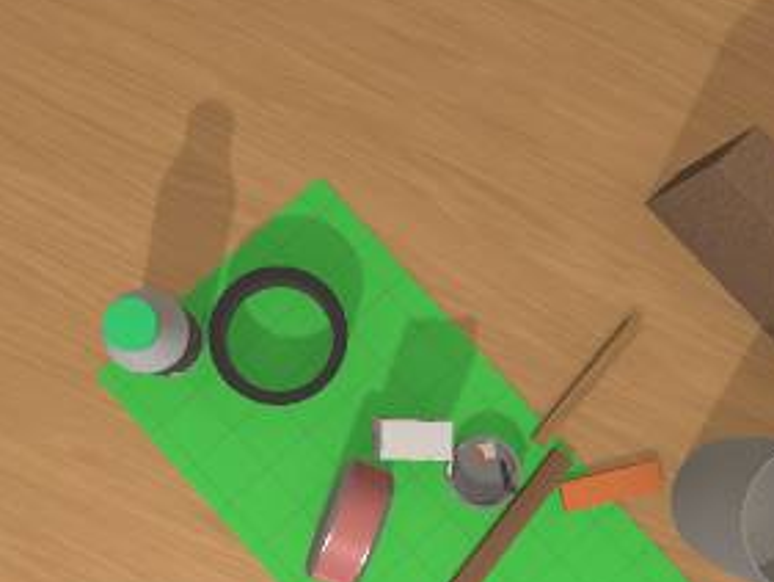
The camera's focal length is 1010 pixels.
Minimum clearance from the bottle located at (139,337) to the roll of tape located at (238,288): 0.7 cm
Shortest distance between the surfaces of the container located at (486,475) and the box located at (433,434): 0.8 cm
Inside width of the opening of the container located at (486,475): 4.6 cm
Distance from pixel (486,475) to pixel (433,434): 10.1 cm
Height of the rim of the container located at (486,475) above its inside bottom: 1.9 cm
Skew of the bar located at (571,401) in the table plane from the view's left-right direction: 51°
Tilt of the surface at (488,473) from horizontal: 0°
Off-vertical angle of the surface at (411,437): 90°
